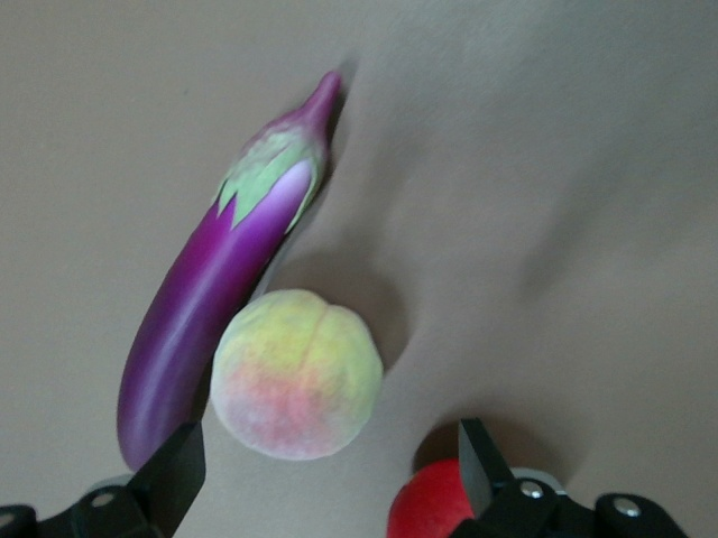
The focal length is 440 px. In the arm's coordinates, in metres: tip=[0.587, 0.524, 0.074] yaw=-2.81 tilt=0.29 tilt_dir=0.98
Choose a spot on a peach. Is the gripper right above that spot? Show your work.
Peach: at (297, 369)
Going straight down, the gripper lands at: (345, 401)
Error right in the picture ~ -0.019 m
Error up in the picture ~ 0.015 m
Picture right, in the arm's axes = (cos(yaw), sin(yaw)) = (cos(-2.81), sin(-2.81)) = (-0.946, -0.326)
Picture up, in the arm's axes = (-sin(yaw), cos(yaw)) = (0.326, -0.946)
Move = error right * picture right + error up * picture up = -0.019 * (-0.946, -0.326) + 0.015 * (0.326, -0.946) = (0.023, -0.008) m
Goal = tip + move = (0.587, 0.524) + (0.023, -0.008) = (0.610, 0.516) m
Length of the move = sqrt(0.023**2 + (-0.008)**2) = 0.024 m
Lined up (within 0.02 m)? 0.024 >= 0.02, so no
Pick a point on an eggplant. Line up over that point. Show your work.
Eggplant: at (270, 185)
Going straight down, the gripper lands at: (345, 401)
Error right in the picture ~ -0.036 m
Error up in the picture ~ 0.086 m
Picture right, in the arm's axes = (cos(yaw), sin(yaw)) = (cos(-2.81), sin(-2.81)) = (-0.946, -0.326)
Picture up, in the arm's axes = (-sin(yaw), cos(yaw)) = (0.326, -0.946)
Move = error right * picture right + error up * picture up = -0.036 * (-0.946, -0.326) + 0.086 * (0.326, -0.946) = (0.062, -0.070) m
Goal = tip + move = (0.587, 0.524) + (0.062, -0.070) = (0.649, 0.454) m
Length of the move = sqrt(0.062**2 + (-0.070)**2) = 0.094 m
Lined up before moving (within 0.02 m)? 0.094 >= 0.02, so no
